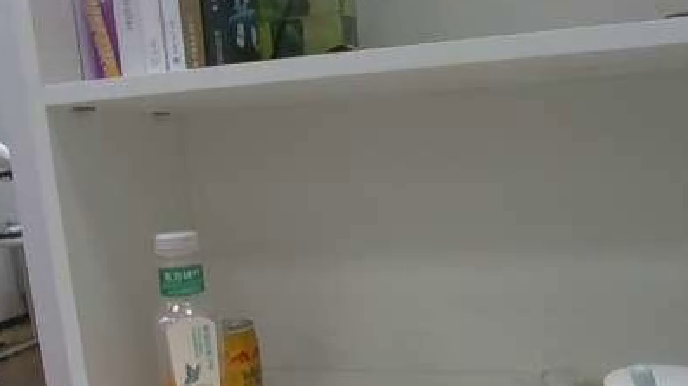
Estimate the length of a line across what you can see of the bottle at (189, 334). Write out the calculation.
Physical span ≈ 5.3 cm
Edges: (158, 339), (216, 331)
Apparent span = sqrt((216 - 158)^2 + (339 - 331)^2) = 59 px
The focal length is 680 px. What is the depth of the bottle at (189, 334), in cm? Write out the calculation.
Depth = focal length * physical span / apparent span = 680 * 5.3 / 59 = 61.1 cm
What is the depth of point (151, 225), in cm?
76.5
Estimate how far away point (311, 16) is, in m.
0.65
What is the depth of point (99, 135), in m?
0.68
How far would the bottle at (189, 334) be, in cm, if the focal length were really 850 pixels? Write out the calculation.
Depth = focal length * physical span / apparent span = 850 * 5.3 / 59 = 76.4 cm
